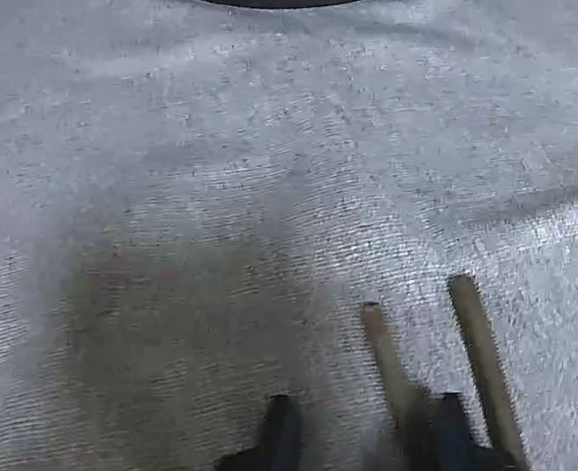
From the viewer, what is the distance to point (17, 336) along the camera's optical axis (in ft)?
0.473

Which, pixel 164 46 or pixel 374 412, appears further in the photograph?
pixel 164 46

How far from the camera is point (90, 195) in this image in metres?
0.173

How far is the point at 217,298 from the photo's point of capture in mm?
149

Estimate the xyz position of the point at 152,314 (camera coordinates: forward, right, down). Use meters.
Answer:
(0.147, -0.039, 0.022)

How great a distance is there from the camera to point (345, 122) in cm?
18.8

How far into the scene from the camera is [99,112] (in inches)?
7.79

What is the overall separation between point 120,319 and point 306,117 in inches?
3.83

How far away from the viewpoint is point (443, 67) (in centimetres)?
20.8

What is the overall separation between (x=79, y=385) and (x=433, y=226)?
0.382 feet

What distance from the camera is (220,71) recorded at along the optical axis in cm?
20.8

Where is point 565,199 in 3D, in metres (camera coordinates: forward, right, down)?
(0.166, 0.096, -0.014)

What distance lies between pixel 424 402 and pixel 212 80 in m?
0.147

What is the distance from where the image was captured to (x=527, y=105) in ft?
0.635

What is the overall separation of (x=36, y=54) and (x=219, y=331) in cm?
18.0

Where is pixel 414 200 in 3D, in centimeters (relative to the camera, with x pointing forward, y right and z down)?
(16.6, 4.0, -1.1)

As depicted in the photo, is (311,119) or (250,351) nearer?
(250,351)

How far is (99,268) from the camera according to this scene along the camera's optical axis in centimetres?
15.6

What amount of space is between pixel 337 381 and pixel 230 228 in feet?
0.192

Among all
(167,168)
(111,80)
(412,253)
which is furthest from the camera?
(111,80)

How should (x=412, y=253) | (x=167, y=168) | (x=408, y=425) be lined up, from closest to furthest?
(x=408, y=425) < (x=412, y=253) < (x=167, y=168)

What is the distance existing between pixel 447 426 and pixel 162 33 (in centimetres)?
20.7

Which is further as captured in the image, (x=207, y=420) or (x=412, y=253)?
(x=412, y=253)
